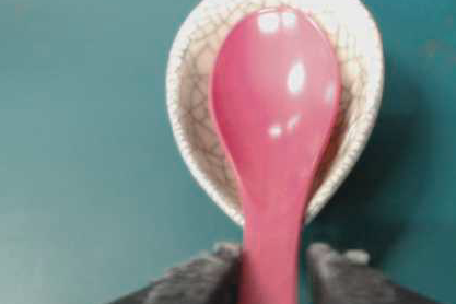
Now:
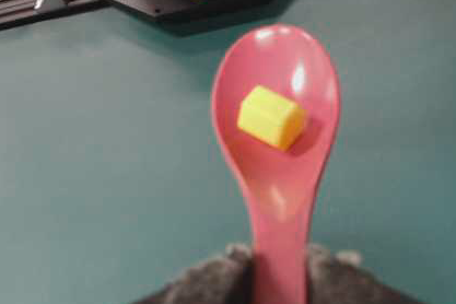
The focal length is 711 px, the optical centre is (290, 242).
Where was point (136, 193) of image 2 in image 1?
out of view
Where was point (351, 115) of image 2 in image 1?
out of view
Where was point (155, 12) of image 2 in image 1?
out of view
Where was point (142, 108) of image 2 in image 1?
out of view
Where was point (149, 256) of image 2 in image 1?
out of view
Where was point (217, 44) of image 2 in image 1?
out of view
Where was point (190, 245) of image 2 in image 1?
out of view
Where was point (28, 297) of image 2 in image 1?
out of view
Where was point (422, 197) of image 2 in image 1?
out of view
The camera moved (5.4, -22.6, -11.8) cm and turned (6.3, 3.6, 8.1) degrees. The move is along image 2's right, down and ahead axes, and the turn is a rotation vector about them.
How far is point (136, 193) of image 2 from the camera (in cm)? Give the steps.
Same point in image 1: out of view, so can't triangulate
Estimated depth ≈ 51.1 cm
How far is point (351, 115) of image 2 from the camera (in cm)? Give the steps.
Same point in image 1: out of view, so can't triangulate
Estimated depth ≈ 52.4 cm
